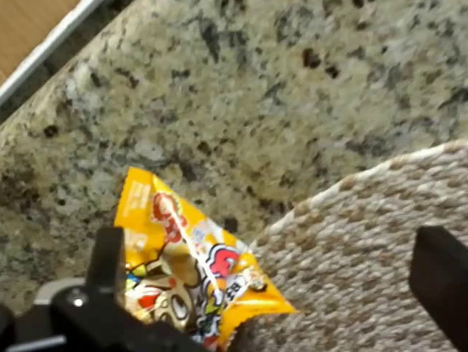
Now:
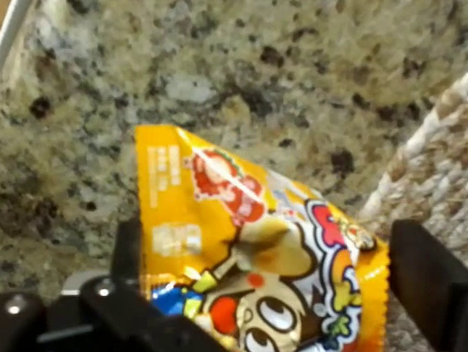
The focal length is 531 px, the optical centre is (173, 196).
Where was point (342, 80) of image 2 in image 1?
[243, 175]
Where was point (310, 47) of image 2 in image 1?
[229, 150]
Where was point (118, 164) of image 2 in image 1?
[88, 181]
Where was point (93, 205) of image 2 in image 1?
[63, 202]
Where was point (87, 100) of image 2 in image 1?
[82, 136]
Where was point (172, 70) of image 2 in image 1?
[141, 136]
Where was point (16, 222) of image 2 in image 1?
[7, 197]
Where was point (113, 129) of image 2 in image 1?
[93, 159]
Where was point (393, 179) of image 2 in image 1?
[258, 245]
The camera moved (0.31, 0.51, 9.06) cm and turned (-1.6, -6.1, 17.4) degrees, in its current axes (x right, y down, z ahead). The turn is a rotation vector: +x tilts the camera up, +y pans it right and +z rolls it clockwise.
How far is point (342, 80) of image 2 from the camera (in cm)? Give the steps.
Same point in image 1: (243, 175)
Lens distortion: small
Corrected for the turn = (243, 175) rotated by (1.6, 6.1, -17.4) degrees = (289, 131)
Parallax in x = 289 - 342 = -53 px
Pixels from centre = 289 - 173 = 116 px
Depth = (focal length · move right - pixels from centre · move ahead) / parallax = (531 · 0.31 - 116 · 9.06) / (-53) = (164.61 - 1050.96) / (-53) = -886.35 / (-53) = 16.7 cm
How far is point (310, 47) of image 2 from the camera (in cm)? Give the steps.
Same point in image 1: (229, 150)
Lens distortion: small
Corrected for the turn = (229, 150) rotated by (1.6, 6.1, -17.4) degrees = (267, 111)
Parallax in y = 111 - 47 = 64 px
Pixels from centre = 111 - 196 = -85 px
Depth = (focal length · move down - pixels from centre · move ahead) / parallax = (531 · 0.51 - (-85) · 9.06) / 64 = (270.81 - (-770.1)) / 64 = 1040.91 / 64 = 16.3 cm
